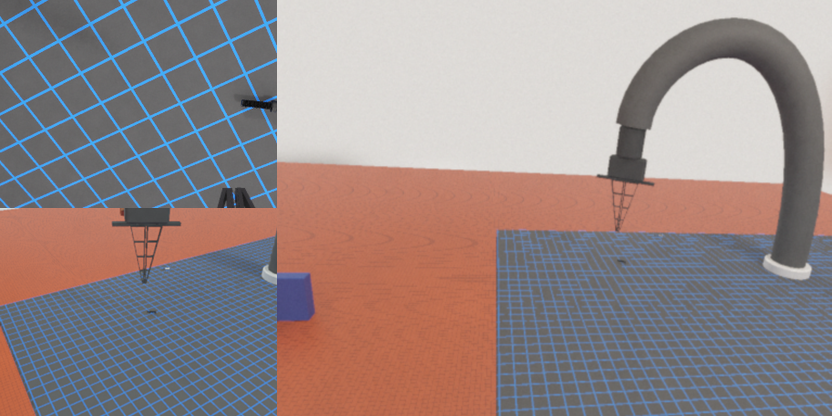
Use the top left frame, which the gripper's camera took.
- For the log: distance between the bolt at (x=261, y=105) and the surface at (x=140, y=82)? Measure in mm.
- 63 millimeters.
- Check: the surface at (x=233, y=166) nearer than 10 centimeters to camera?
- Nope.
